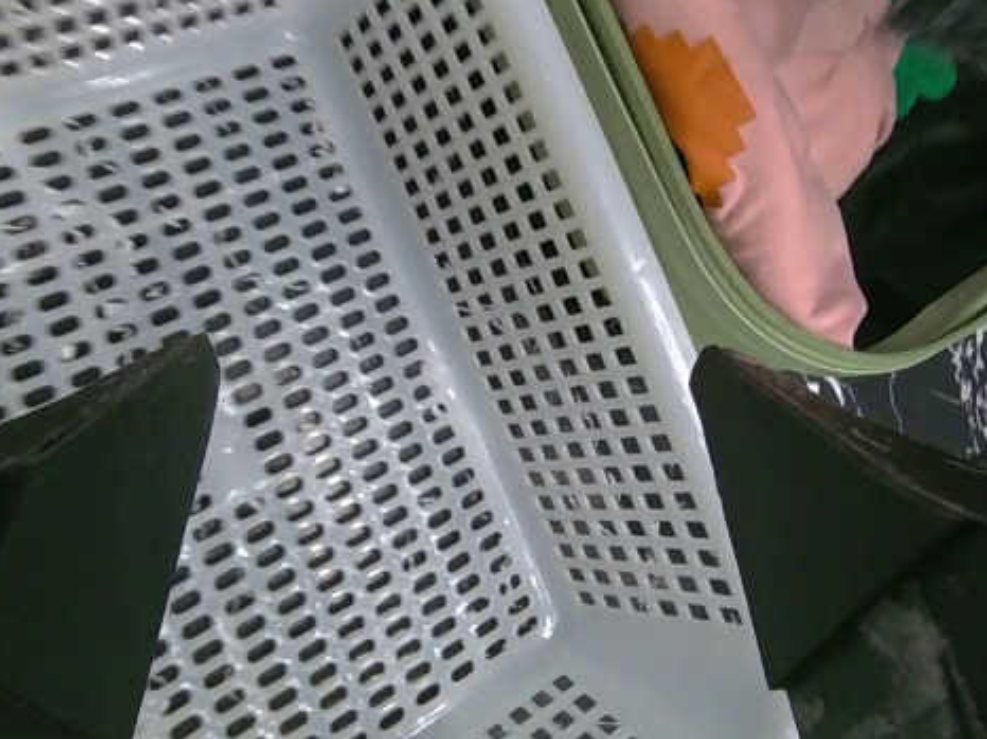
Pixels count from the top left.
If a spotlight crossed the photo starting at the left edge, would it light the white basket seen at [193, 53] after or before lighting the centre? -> before
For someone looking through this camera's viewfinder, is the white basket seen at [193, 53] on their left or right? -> left
